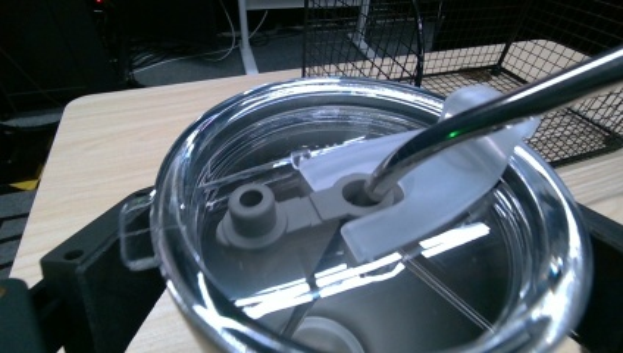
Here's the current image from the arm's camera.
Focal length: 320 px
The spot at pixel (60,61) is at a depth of 1292 mm.
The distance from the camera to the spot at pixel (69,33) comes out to 1249 mm.
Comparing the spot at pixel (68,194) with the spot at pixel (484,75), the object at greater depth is the spot at pixel (484,75).
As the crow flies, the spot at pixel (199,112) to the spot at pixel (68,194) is 156 mm.
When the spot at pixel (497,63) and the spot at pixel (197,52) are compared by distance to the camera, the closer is the spot at pixel (497,63).
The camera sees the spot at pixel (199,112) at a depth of 373 mm.
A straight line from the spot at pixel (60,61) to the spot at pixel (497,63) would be 1565 mm long.
